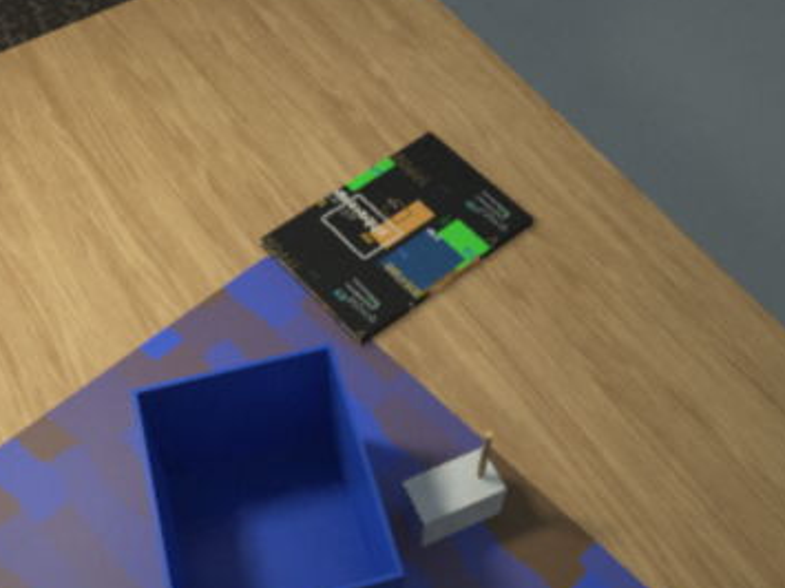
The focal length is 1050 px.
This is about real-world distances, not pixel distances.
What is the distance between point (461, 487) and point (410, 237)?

About 0.25 m.

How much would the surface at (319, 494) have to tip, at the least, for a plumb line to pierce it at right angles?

About 0°.

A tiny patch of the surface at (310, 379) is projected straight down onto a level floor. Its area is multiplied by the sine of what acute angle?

About 0°.

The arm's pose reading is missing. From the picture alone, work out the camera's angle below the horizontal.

About 55°.

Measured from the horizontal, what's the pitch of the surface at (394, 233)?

About 0°.

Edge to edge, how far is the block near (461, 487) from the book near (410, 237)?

About 0.13 m.

